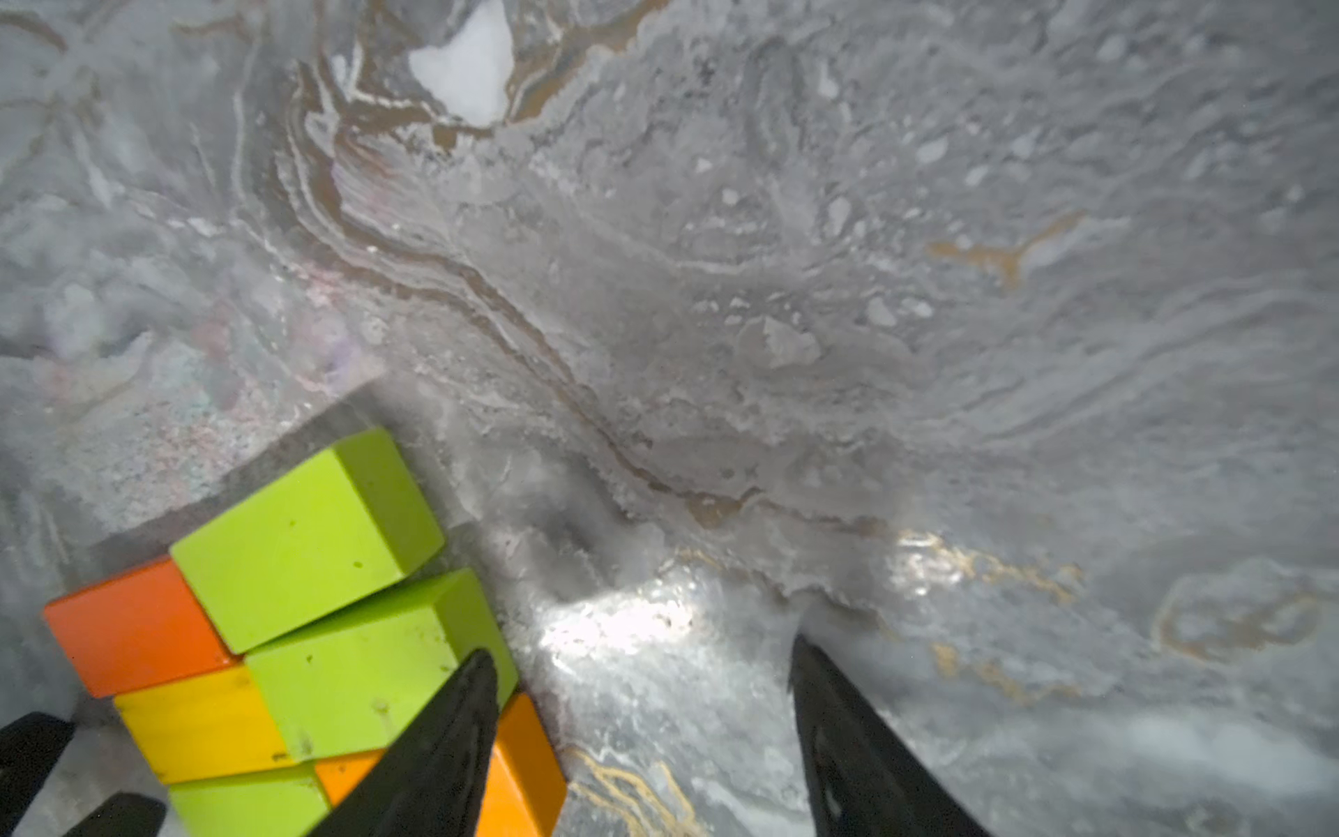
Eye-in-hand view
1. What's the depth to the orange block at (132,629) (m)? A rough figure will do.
0.12 meters
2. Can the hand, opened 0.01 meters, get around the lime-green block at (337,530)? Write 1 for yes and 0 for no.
0
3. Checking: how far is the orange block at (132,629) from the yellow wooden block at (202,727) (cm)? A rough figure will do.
3 centimeters
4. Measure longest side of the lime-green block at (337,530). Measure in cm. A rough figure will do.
6 centimeters
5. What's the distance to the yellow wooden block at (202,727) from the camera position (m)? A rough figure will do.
0.12 meters
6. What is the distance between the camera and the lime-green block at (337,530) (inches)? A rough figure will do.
4 inches
